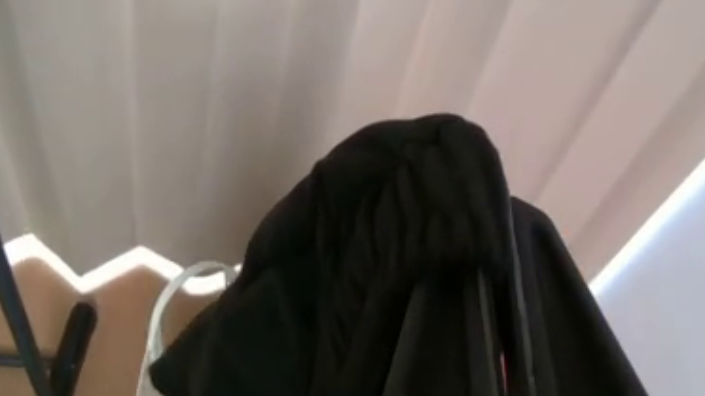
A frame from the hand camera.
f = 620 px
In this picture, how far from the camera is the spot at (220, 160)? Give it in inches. 40 in.
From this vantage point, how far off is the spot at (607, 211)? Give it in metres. 1.09 m.
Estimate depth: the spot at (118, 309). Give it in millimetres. 1198 mm.
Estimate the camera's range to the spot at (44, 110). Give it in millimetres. 962 mm.
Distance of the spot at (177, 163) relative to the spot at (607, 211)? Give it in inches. 30 in.
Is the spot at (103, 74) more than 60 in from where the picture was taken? No.
